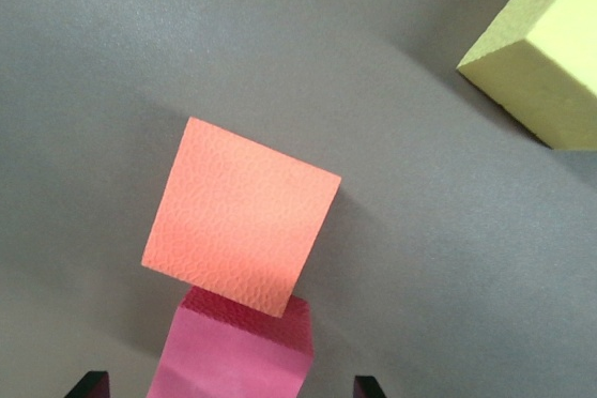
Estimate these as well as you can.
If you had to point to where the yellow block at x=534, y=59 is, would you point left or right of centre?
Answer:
right
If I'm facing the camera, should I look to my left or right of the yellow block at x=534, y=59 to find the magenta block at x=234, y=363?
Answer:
right
